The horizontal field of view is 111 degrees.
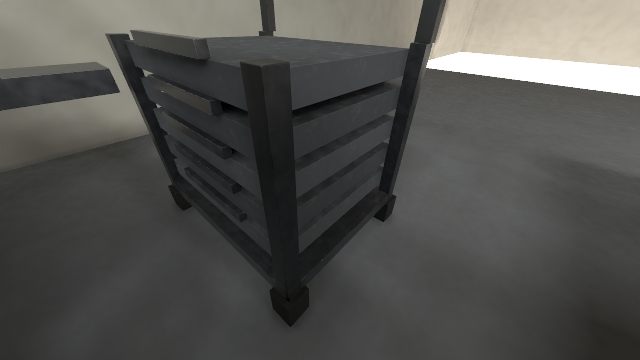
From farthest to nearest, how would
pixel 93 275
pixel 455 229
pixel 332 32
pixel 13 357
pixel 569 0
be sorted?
pixel 569 0 > pixel 332 32 > pixel 455 229 > pixel 93 275 > pixel 13 357

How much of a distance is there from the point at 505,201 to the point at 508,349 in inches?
37.27

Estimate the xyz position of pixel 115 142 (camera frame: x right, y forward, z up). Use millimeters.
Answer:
(-1779, 1955, 326)

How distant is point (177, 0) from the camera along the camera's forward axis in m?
1.892

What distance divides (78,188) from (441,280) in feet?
7.055

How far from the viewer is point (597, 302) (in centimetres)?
91.3

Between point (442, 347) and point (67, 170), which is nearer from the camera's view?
point (442, 347)

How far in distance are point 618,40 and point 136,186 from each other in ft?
38.531

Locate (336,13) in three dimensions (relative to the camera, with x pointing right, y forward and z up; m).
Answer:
(0.240, 3.268, 2.422)

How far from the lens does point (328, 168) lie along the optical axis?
2.385 feet

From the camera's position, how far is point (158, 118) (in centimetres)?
100.9

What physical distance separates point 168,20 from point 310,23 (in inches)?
69.07

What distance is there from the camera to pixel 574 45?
277.04 inches

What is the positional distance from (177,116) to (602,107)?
5.101m

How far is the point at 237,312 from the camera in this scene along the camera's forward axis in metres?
0.851

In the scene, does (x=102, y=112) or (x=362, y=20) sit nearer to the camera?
(x=102, y=112)

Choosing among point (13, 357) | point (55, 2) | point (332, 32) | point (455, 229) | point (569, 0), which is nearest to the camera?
point (13, 357)

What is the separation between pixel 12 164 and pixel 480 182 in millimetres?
3293

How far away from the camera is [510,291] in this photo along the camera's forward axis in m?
0.942

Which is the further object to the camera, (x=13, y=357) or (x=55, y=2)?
(x=55, y=2)

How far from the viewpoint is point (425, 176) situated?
1633 mm

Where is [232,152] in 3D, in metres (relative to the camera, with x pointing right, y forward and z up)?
(-0.270, 0.693, 0.085)

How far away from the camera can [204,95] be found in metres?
0.593
